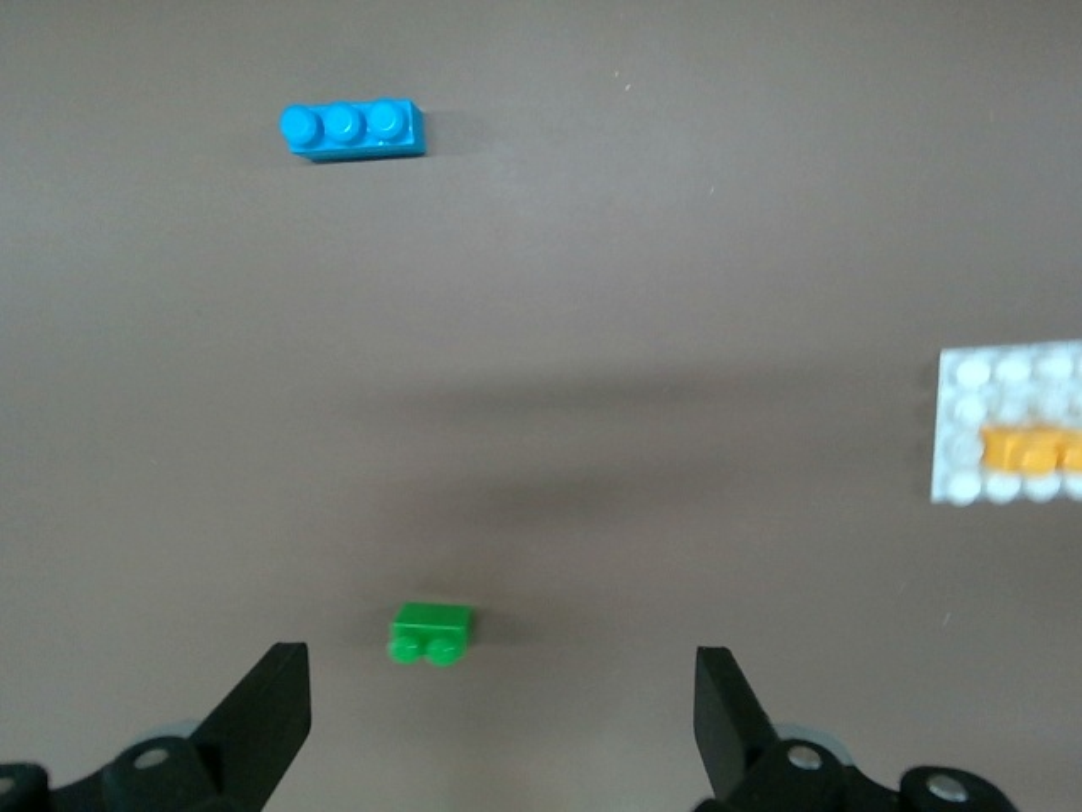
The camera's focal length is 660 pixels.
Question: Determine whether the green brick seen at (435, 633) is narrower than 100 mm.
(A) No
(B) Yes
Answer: (B) Yes

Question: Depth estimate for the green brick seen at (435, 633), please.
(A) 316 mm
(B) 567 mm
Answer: (B) 567 mm

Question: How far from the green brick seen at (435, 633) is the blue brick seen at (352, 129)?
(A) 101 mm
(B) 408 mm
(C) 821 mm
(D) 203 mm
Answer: (B) 408 mm

